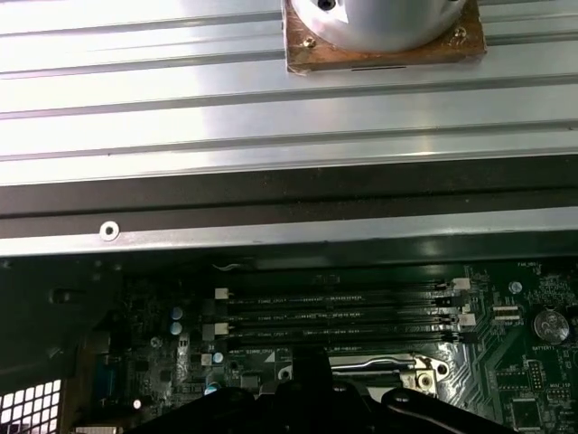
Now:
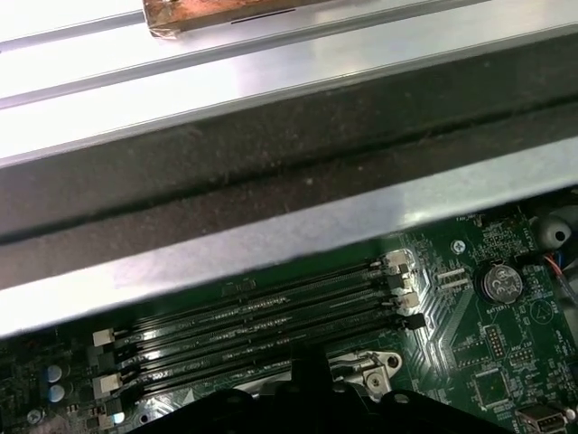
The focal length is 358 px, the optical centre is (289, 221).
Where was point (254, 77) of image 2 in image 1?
[363, 116]
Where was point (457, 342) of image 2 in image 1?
[501, 367]
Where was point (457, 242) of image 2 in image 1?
[515, 283]
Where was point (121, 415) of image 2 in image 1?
[220, 356]
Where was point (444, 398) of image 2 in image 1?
[481, 411]
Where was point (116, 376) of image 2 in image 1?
[226, 325]
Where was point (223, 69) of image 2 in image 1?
[339, 105]
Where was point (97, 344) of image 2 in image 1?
[217, 297]
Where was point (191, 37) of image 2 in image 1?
[318, 76]
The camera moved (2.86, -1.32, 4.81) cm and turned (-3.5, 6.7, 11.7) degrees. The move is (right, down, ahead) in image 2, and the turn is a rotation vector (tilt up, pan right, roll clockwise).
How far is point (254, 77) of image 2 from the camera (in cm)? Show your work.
Same point in image 1: (363, 116)
Lens distortion: small
Corrected for the turn = (363, 116) rotated by (3.5, -6.7, -11.7) degrees = (296, 85)
Shift in x = 296 - 254 = 42 px
Pixels from centre = 296 - 289 = 7 px
Depth = (focal length × move right - pixels from centre × move ahead) / shift = (358 × 2.86 - 7 × 4.81) / 42 = (1023.88 - 33.67) / 42 = 990.21 / 42 = 23.6 cm
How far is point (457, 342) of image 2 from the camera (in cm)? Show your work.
Same point in image 1: (501, 367)
Lens distortion: small
Corrected for the turn = (501, 367) rotated by (3.5, -6.7, -11.7) degrees = (465, 296)
Shift in y = 296 - 342 = -46 px
Pixels from centre = 296 - 221 = 75 px
Depth = (focal length × move down - pixels from centre × move ahead) / shift = (358 × (-1.32) - 75 × 4.81) / (-46) = (-472.56 - 360.75) / (-46) = -833.31 / (-46) = 18.1 cm
